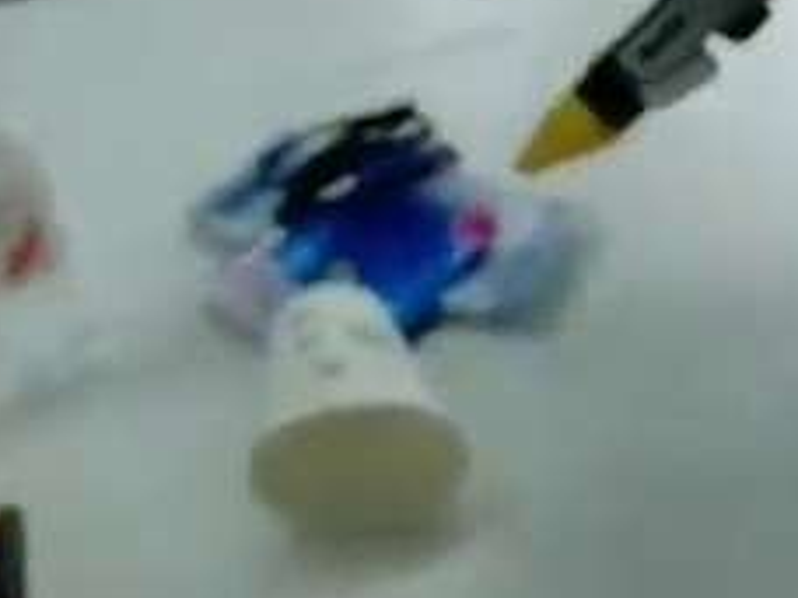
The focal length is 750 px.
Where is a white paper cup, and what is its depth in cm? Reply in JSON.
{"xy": [362, 452], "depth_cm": 23.5}
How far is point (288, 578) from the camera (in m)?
0.238
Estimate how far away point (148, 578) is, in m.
0.233
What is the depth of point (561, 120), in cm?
30.7
